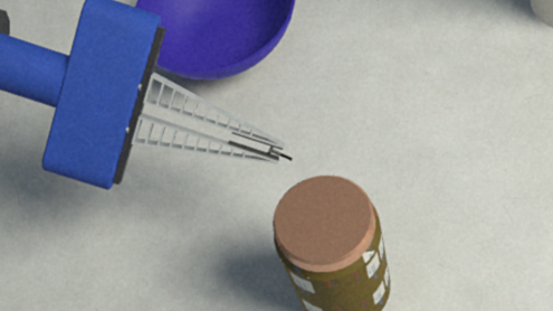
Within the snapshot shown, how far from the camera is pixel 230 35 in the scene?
80.6 cm

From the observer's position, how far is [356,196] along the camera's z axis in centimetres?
53.0

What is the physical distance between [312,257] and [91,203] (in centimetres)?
30.0

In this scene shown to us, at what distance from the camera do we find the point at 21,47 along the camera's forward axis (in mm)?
565

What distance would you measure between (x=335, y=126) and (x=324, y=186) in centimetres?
19.0

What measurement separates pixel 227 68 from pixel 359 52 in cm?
13.9

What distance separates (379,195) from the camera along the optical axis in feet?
2.21

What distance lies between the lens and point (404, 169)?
682 millimetres

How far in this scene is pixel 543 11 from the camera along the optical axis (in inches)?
28.68

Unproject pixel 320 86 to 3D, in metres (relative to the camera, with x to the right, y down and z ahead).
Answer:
(0.043, -0.067, 0.751)

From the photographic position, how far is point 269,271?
25.74 inches

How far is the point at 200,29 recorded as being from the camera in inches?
32.25

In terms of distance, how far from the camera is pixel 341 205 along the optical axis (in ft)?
1.74

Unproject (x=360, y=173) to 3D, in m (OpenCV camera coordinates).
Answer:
(0.076, 0.017, 0.689)

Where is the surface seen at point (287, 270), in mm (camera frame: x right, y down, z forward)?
(8, 82, 542)
